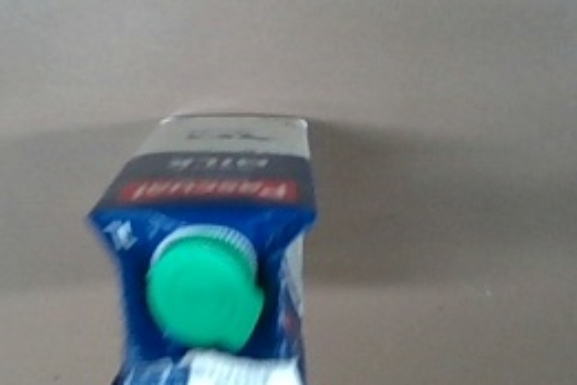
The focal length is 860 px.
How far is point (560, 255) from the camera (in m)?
0.455
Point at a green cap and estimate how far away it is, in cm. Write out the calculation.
Pixel: (206, 297)
Edges: (205, 229), (205, 346)
Size in pixels = 346 - 229 = 117 px
Actual size ≈ 3.5 cm
Distance from the camera = focal length × actual size / size in pixels = 860 × 3.5 / 117 = 25.7 cm
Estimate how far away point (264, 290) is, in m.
0.259
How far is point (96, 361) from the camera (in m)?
0.481
